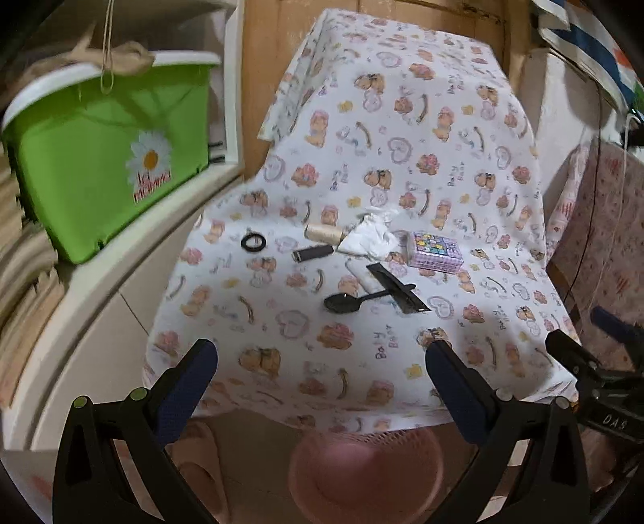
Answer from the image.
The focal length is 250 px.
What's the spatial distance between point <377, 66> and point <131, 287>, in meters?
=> ~0.458 m.
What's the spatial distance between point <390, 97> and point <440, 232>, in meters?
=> ~0.209 m.
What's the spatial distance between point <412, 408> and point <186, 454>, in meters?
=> ~0.499 m.
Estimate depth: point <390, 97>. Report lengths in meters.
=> ~0.248 m.
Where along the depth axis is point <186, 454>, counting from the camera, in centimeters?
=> ~36.3 cm.
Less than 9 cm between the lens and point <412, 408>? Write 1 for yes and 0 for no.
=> 0
